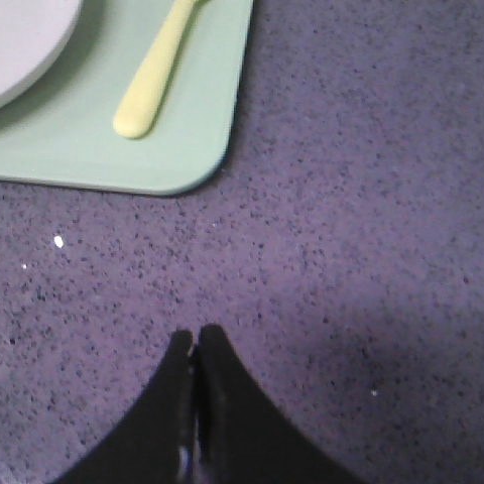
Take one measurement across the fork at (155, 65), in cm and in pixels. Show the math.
Real size ~ 1.9 cm
Endpoints: (143, 60), (171, 72)
Size in pixels = sqrt((171 - 143)**2 + (72 - 60)**2) = 30 px
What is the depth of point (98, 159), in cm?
28.1
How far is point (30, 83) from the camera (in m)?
0.284
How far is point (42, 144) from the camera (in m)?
0.290
